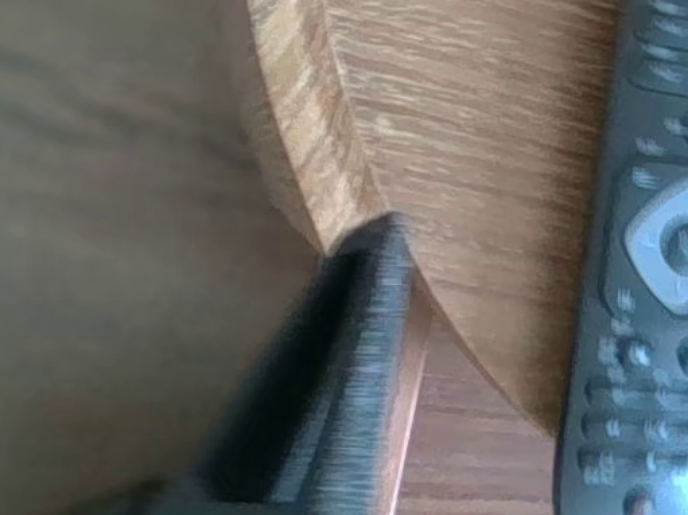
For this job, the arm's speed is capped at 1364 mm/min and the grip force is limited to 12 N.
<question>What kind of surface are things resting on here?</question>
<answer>Brown wood-grain surfaces</answer>
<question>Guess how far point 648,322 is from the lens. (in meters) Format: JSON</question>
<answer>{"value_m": 0.212}</answer>
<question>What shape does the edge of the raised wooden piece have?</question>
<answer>Its edge is curved.</answer>
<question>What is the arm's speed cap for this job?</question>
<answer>1364 mm/min</answer>
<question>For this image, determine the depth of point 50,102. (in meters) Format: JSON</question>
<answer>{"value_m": 0.788}</answer>
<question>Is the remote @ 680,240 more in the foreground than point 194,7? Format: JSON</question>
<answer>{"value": true}</answer>
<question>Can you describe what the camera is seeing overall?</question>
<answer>A dark gripper finger reaches up from the bottom of the view toward the edge of a raised piece of light brown wood. A dark remote control with pale markings lies along the right side, only partly in view. Other brown wood-grain surfaces fill the rest of the scene, and the left side looks blurry.</answer>
